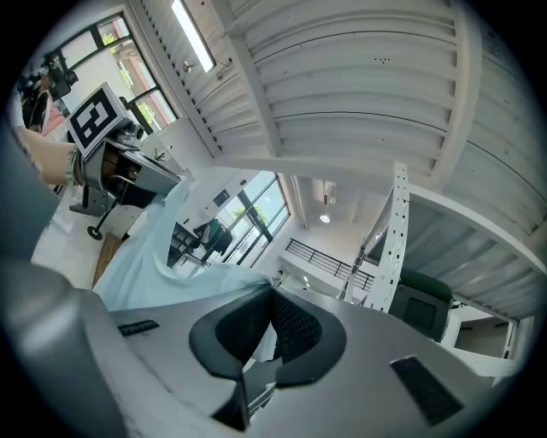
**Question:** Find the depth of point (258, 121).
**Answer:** approximately 1.362 m

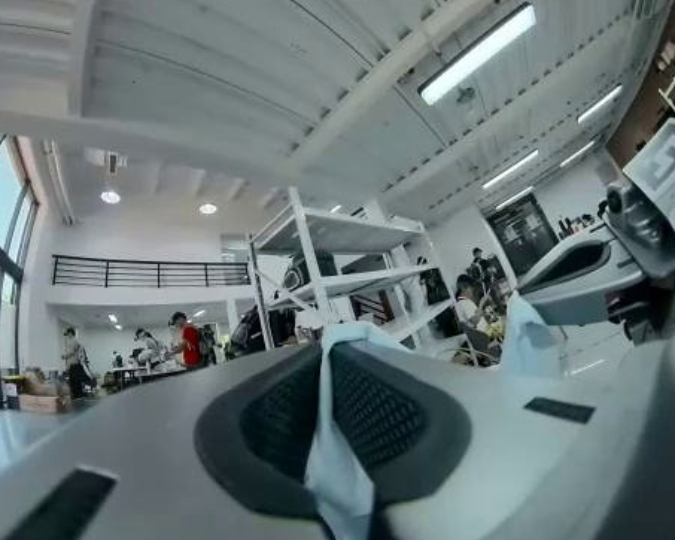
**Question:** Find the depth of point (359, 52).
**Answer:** approximately 1.188 m

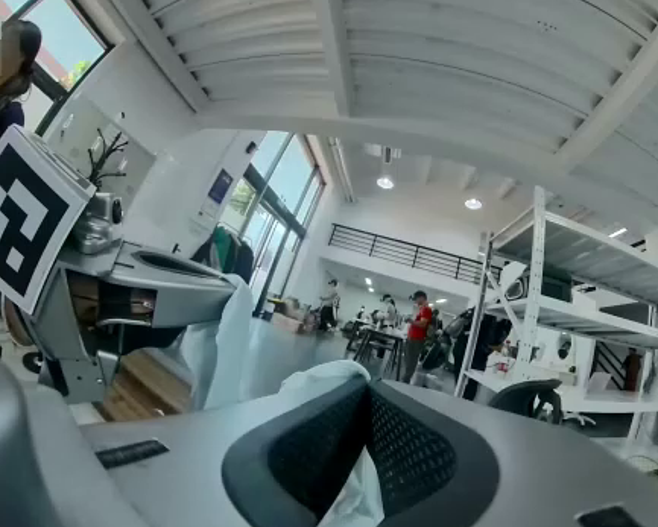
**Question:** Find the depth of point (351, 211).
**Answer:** approximately 6.135 m

